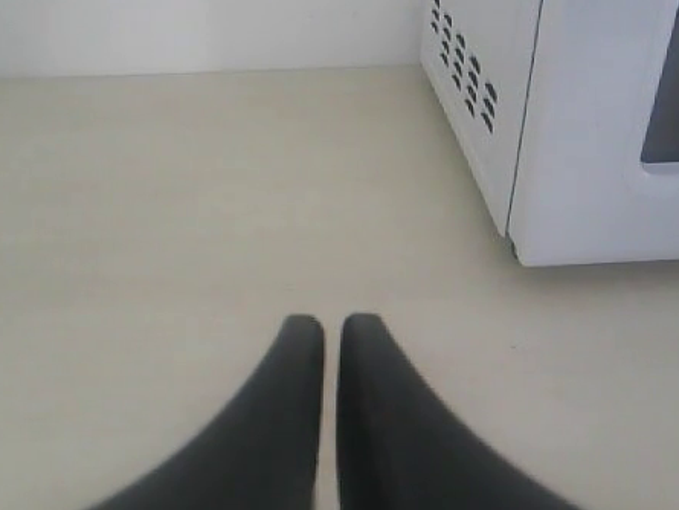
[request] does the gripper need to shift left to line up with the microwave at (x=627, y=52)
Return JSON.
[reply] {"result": false}
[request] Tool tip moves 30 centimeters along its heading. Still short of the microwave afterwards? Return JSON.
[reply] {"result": false}
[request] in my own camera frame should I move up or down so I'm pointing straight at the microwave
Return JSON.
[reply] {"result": "up"}
